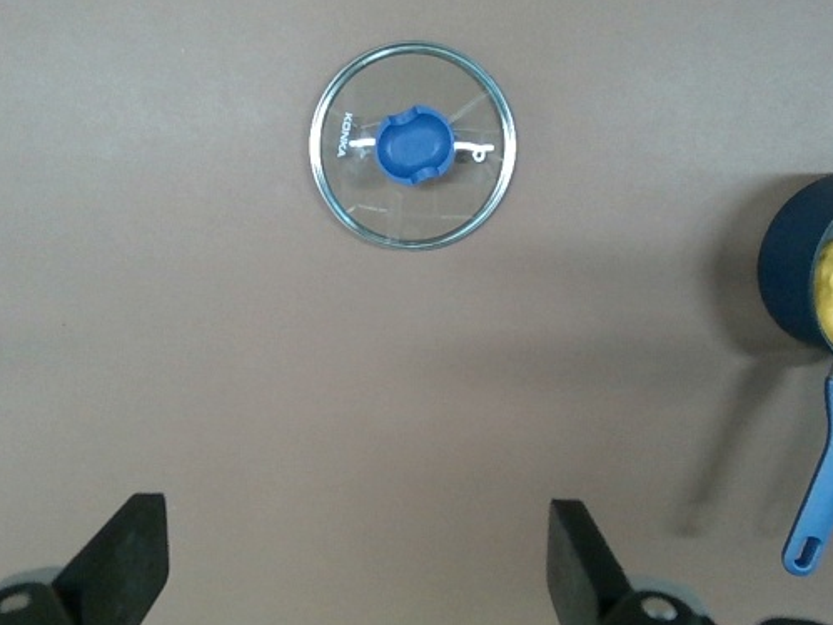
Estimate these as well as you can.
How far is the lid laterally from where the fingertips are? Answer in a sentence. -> The off-center distance of the lid from the gripper centerline is 2.2 centimeters to the right.
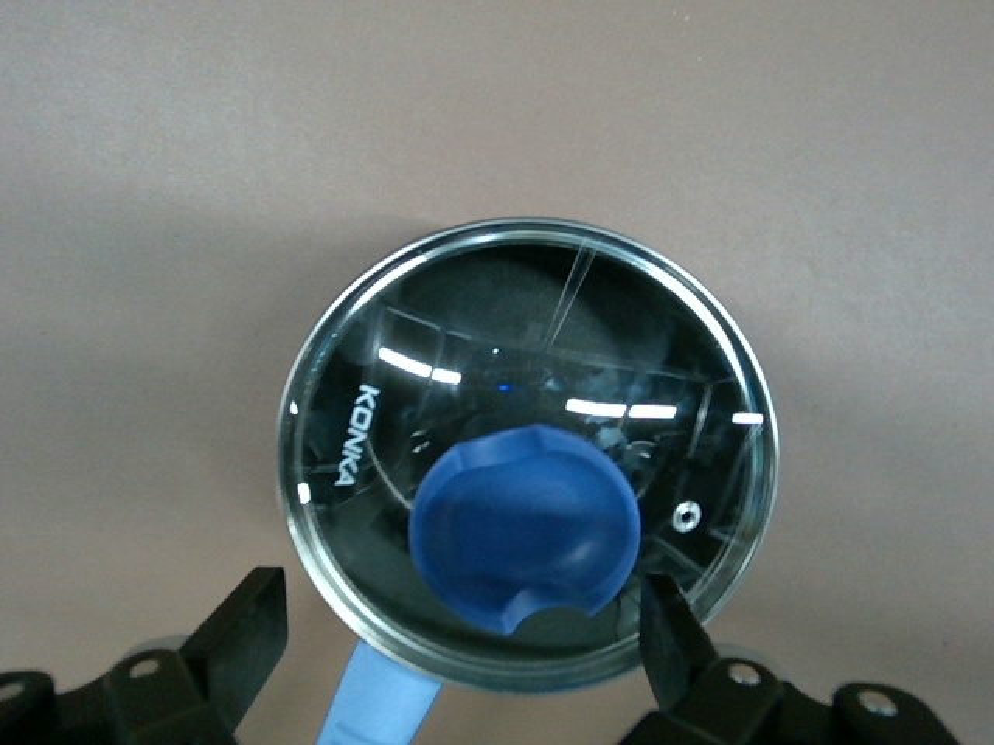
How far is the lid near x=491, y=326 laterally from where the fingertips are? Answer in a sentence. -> The off-center distance of the lid near x=491, y=326 from the gripper centerline is 0.6 centimeters to the right.
